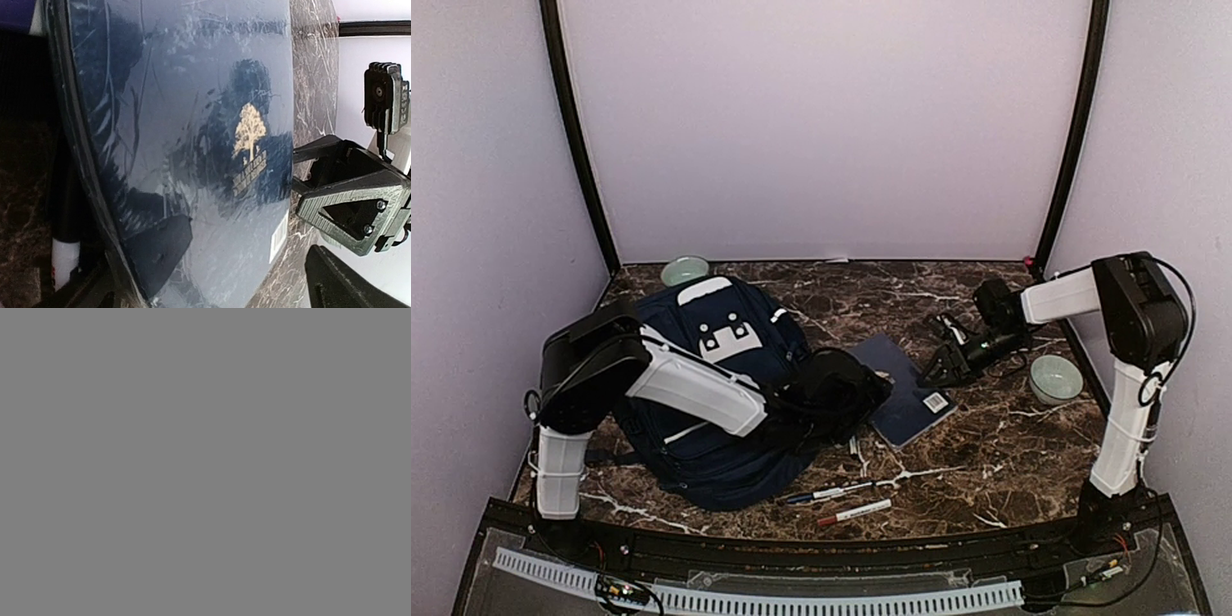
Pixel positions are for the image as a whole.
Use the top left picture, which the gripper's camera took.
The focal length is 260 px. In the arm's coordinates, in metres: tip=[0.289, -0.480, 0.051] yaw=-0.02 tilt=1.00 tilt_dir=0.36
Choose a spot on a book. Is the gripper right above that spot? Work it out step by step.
Book: at (193, 111)
Spot straight below the gripper: (210, 263)
Gap right in the picture: about -0.012 m
Gap up in the picture: about 0.060 m
Picture right, in the arm's axes = (cos(yaw), sin(yaw)) = (cos(-0.02), sin(-0.02)) = (1.000, -0.020)
Picture up, in the arm's axes = (-sin(yaw), cos(yaw)) = (0.020, 1.000)
Move = gap right * picture right + gap up * picture up = -0.012 * (1.000, -0.020) + 0.060 * (0.020, 1.000) = (-0.011, 0.060) m
Target = tip + move = (0.289, -0.480) + (-0.011, 0.060) = (0.278, -0.420) m
Length of the move = sqrt((-0.011)^2 + 0.060^2) = 0.061 m
Lined up (within 0.02 m)? 0.061 >= 0.02, so no
